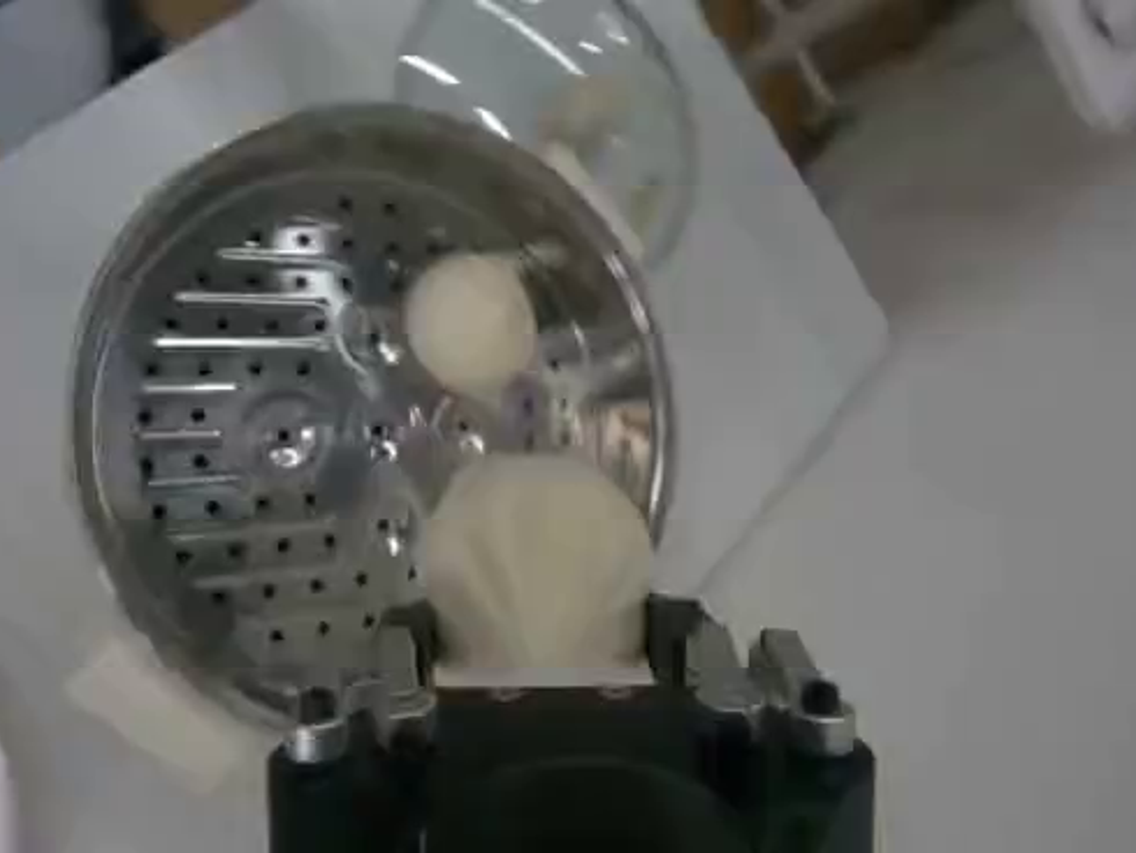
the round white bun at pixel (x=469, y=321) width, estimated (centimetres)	6.5
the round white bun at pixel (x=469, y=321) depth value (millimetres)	365
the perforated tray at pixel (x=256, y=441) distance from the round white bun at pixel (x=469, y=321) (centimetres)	12.9
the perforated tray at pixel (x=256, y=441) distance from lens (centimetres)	39.3
